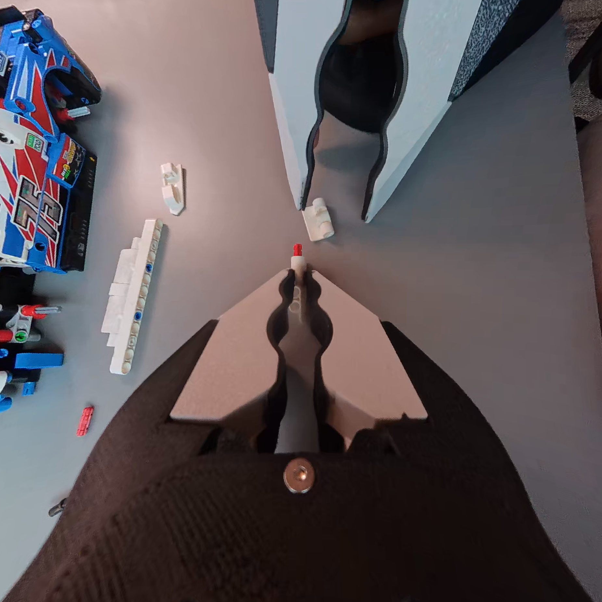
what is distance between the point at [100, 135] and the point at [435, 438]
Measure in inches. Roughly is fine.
12
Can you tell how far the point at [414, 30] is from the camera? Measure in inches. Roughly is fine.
4
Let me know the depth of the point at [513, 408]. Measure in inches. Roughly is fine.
5
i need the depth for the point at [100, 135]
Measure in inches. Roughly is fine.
8
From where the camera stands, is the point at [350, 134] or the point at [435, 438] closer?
point at [435, 438]
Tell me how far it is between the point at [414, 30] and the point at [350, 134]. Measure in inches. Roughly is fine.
3
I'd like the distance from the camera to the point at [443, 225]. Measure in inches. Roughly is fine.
6
